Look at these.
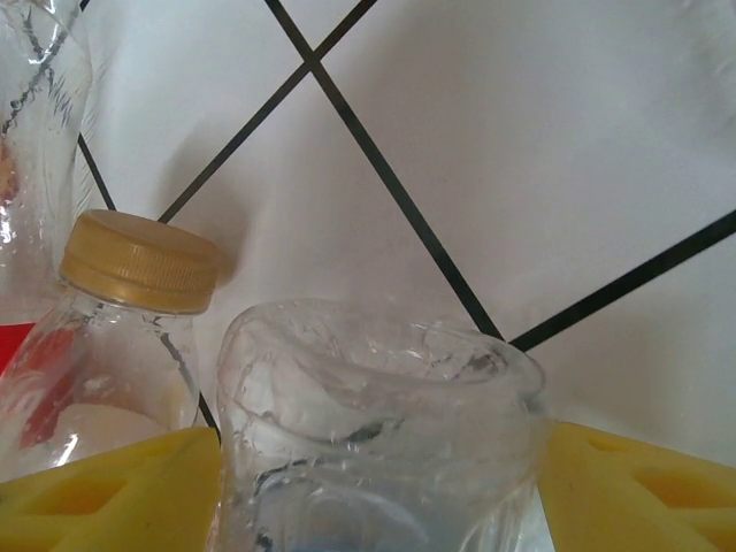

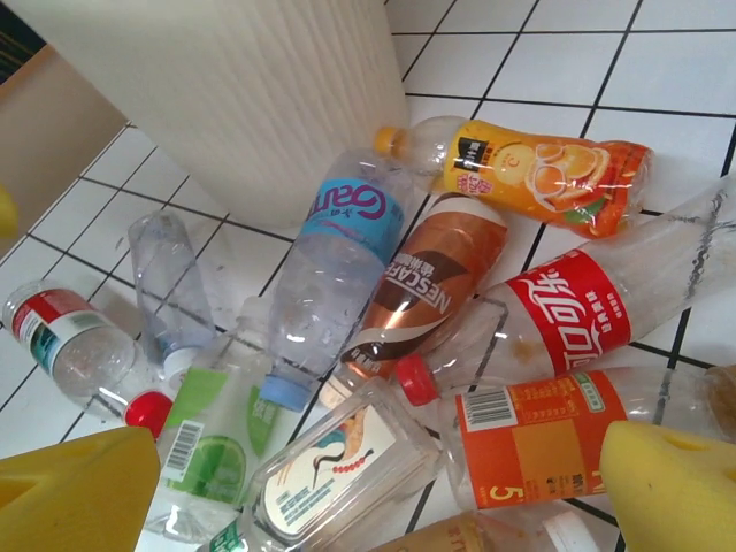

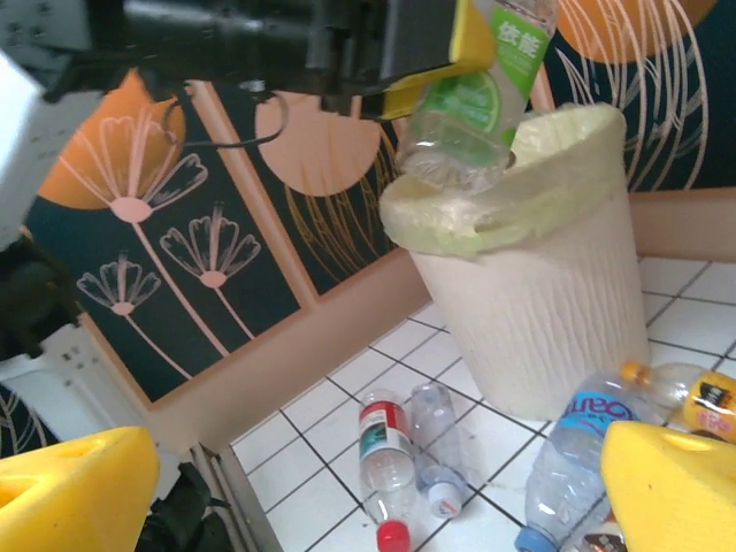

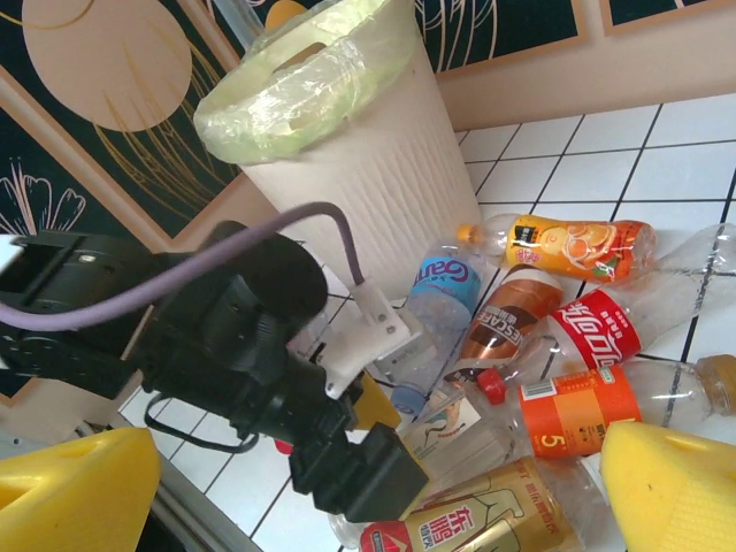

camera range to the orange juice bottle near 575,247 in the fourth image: 42.8 cm.
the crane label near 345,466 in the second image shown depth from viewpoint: 23.4 cm.
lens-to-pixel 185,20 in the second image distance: 25.1 cm.
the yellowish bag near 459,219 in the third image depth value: 41.1 cm.
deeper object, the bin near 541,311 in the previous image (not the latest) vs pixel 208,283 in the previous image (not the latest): Pixel 208,283 in the previous image (not the latest).
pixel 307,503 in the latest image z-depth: 44.0 cm.
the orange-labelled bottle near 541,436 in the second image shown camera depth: 20.9 cm.
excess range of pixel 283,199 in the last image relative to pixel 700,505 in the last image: 43.4 cm.
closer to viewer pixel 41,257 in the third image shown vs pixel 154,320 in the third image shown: Pixel 41,257 in the third image shown.
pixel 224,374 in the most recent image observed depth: 26.7 cm.
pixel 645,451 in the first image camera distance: 7.5 cm.
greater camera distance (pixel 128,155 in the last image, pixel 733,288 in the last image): Pixel 128,155 in the last image.
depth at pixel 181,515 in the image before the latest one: 45.8 cm.
